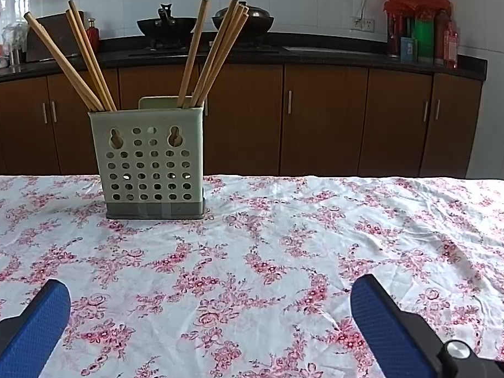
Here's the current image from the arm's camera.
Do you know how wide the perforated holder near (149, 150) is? 5.0 inches.
